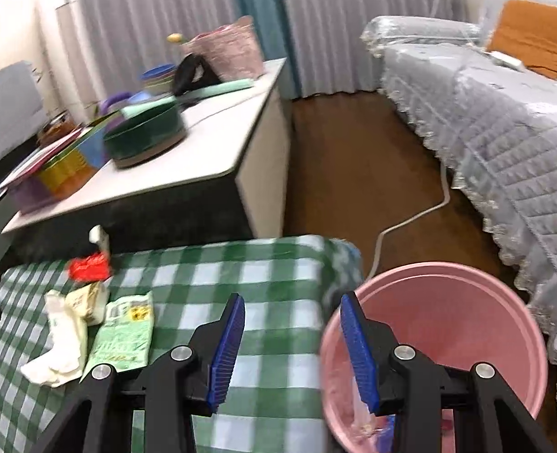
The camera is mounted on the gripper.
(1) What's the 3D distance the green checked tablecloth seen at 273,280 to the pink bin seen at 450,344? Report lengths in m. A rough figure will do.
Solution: Looks like 0.28 m.
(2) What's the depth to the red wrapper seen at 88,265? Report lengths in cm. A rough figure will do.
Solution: It's roughly 35 cm from the lens.
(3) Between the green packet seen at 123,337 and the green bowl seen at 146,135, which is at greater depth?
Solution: The green bowl is further.
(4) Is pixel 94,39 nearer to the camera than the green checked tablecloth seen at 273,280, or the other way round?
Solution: The green checked tablecloth seen at 273,280 is closer to the camera.
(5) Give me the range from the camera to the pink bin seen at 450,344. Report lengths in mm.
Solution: 326 mm or so.
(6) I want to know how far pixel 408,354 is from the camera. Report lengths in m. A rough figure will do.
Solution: Estimated at 0.07 m.
